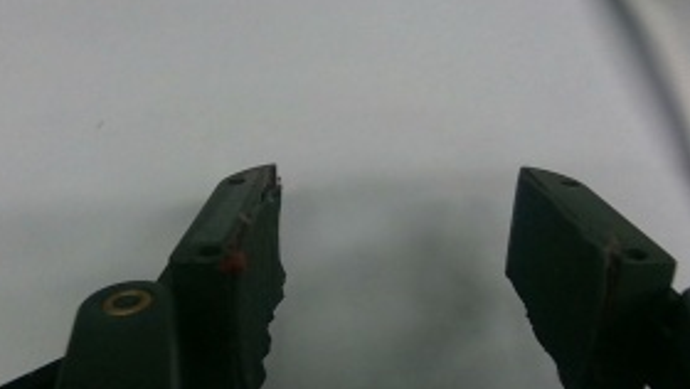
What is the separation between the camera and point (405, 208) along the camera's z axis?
12.9cm

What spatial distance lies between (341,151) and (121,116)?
0.193 ft

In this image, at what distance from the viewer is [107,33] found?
154mm

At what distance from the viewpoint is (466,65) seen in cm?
14.9

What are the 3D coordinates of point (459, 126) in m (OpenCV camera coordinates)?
(0.030, -0.018, 0.140)

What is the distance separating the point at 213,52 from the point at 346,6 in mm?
42

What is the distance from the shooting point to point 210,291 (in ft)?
0.230

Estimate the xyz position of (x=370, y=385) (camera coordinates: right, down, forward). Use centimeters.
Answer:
(0.5, 3.9, 11.1)

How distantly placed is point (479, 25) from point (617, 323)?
109 mm

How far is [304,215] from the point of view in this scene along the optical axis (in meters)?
0.128

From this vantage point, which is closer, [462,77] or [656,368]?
[656,368]

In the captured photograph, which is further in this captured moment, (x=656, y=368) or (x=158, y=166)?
(x=158, y=166)

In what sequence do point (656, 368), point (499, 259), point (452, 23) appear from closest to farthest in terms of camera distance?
point (656, 368) < point (499, 259) < point (452, 23)

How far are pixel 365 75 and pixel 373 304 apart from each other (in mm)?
64

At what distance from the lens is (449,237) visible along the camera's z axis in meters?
0.125

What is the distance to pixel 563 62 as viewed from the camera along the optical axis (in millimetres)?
150

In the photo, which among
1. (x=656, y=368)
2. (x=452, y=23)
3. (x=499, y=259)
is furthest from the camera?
(x=452, y=23)

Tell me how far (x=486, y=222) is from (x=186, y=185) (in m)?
0.074

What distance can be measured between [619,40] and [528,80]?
0.032 meters

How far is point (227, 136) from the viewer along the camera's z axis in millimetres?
138

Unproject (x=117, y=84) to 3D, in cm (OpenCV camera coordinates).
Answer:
(-6.2, -3.0, 14.6)

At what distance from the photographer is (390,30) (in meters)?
0.155

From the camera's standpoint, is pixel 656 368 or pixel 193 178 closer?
pixel 656 368
